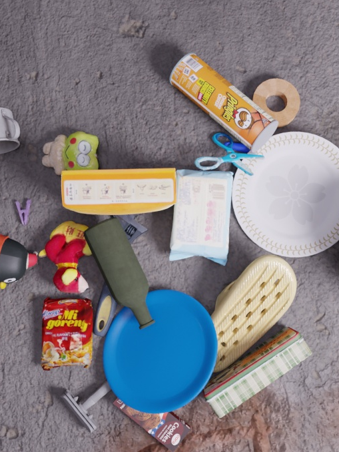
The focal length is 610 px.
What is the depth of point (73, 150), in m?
1.157
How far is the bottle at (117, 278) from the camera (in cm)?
112.1
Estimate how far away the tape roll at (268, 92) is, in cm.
121.1
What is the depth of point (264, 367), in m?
1.084
